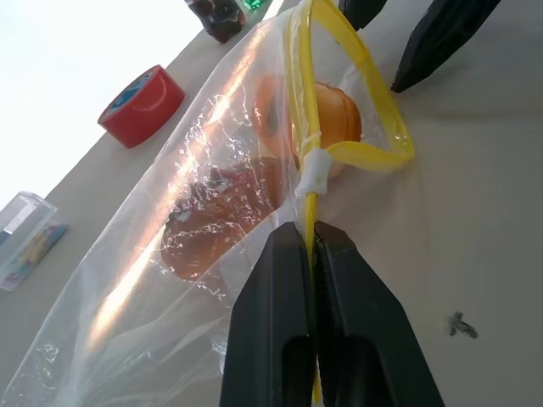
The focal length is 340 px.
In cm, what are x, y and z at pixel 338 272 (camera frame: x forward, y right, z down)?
(6.9, 1.4, 1.3)

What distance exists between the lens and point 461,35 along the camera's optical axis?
0.541 feet

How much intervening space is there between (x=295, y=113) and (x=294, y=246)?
48 mm

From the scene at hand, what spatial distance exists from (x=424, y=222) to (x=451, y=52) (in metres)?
0.097

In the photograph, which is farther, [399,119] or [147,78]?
[147,78]

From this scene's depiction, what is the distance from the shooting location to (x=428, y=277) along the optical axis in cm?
12.9

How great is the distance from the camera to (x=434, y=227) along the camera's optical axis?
14.0 centimetres

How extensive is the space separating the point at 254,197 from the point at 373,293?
9.1cm

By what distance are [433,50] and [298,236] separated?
0.146m

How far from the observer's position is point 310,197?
3.50 inches

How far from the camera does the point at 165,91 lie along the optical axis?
17.13 inches

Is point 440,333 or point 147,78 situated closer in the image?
point 440,333

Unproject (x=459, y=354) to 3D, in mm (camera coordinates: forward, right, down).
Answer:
(109, 61, 47)

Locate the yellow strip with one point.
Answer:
(360,75)

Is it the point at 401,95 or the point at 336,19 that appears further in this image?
the point at 401,95

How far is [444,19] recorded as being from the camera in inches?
6.32

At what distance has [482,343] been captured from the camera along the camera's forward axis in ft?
0.352

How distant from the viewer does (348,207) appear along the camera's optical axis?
0.548 feet
